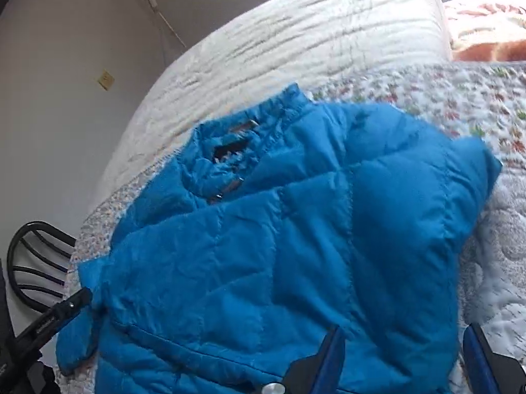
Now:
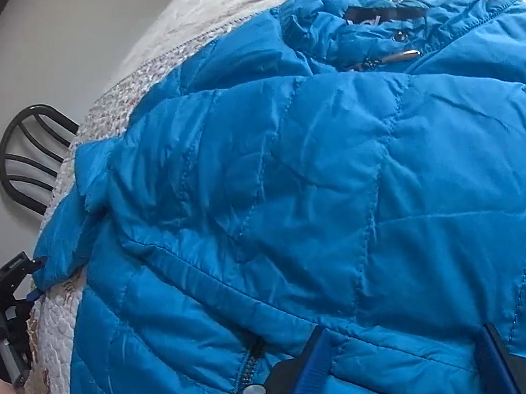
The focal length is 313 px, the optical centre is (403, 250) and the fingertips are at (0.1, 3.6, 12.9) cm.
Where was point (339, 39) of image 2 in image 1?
[207, 178]
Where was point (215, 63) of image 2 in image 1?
[151, 204]
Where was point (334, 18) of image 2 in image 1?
[205, 161]
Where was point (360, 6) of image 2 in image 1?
[221, 145]
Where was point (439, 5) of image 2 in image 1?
[257, 132]
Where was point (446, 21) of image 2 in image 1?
[255, 148]
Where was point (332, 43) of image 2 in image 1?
[204, 183]
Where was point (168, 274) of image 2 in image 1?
[146, 342]
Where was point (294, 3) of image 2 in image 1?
[184, 152]
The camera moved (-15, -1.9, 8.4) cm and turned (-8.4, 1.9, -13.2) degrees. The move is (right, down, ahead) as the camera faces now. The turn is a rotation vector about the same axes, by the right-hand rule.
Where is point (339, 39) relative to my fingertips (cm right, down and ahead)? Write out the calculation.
Match in image 1: (207, 178)
Lens distortion: too large to triangulate
Depth ≈ 17.4 cm
Right of the camera ≈ -4.4 cm
Down from the camera ≈ -14.4 cm
From the fingertips = (right, down, depth) - fingertips = (-4.4, -14.4, 17.4) - (0.1, 3.6, 12.9) = (-4.5, -18.0, 4.5) cm
Between the fingers? no
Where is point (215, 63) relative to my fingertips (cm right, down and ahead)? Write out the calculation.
Match in image 1: (151, 204)
Lens distortion: too large to triangulate
Depth ≈ 19.3 cm
Right of the camera ≈ -16.0 cm
Down from the camera ≈ -15.9 cm
From the fingertips = (right, down, depth) - fingertips = (-16.0, -15.9, 19.3) - (0.1, 3.6, 12.9) = (-16.1, -19.5, 6.4) cm
Between the fingers? no
